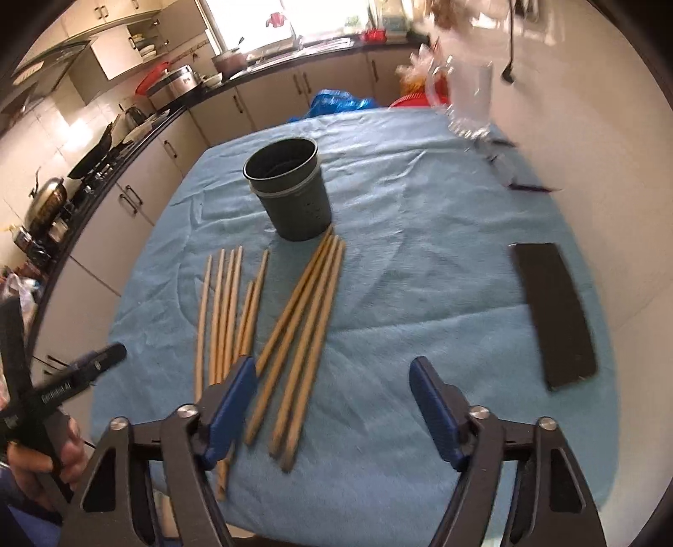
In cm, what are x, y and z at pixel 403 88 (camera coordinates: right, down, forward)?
(32.6, -92.6, 88.0)

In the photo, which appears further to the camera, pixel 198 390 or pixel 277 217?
pixel 277 217

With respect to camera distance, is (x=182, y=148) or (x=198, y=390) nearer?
(x=198, y=390)

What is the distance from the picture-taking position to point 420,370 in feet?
0.331

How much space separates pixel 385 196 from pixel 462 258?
0.427ft

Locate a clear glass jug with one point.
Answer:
[467, 100]

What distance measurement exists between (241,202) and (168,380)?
0.283 meters

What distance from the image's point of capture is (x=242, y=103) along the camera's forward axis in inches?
44.52

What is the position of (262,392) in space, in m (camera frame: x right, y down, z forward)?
(-0.064, 0.093, 0.217)

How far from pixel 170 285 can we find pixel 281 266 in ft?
0.591

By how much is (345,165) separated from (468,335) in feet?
0.990

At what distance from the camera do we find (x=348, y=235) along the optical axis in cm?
29.4

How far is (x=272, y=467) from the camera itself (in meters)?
0.183

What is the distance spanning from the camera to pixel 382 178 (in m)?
0.334

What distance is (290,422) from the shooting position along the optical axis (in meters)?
0.203

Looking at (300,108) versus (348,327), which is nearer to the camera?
(348,327)

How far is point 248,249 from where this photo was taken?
318mm

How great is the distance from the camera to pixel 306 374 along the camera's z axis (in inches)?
8.62
